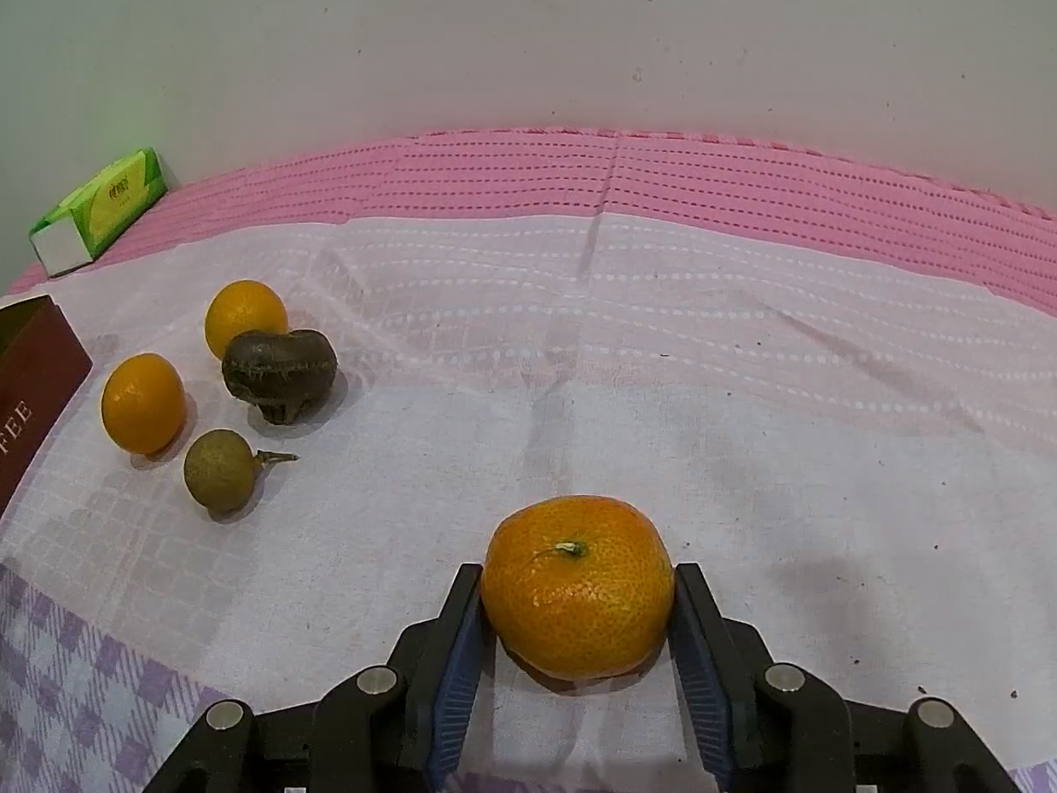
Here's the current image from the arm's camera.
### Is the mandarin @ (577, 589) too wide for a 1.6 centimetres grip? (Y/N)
Y

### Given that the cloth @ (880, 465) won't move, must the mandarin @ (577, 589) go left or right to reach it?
Right

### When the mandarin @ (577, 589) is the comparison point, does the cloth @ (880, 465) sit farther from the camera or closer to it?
Farther

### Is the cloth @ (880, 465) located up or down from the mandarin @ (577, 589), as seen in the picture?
Up

